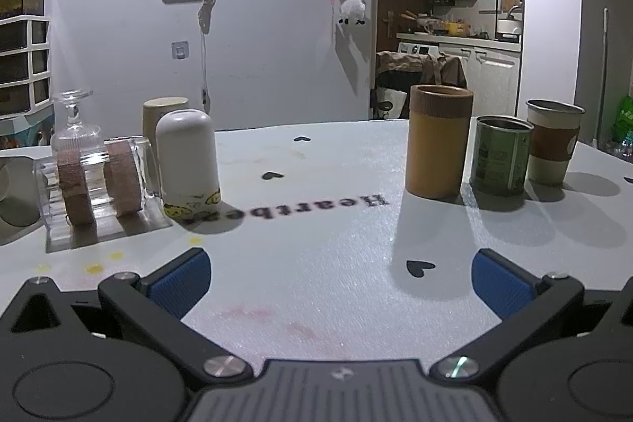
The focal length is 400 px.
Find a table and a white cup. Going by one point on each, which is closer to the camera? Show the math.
Table: at (321, 197), depth ≈ 44.4 cm
White cup: at (186, 160), depth ≈ 36.7 cm
Depths: 36.7 < 44.4
Closer to the camera: white cup
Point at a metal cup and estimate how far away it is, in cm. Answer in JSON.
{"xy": [3, 189], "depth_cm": 28.9}
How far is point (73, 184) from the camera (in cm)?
31.1
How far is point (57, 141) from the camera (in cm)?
38.3
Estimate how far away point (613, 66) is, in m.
1.679
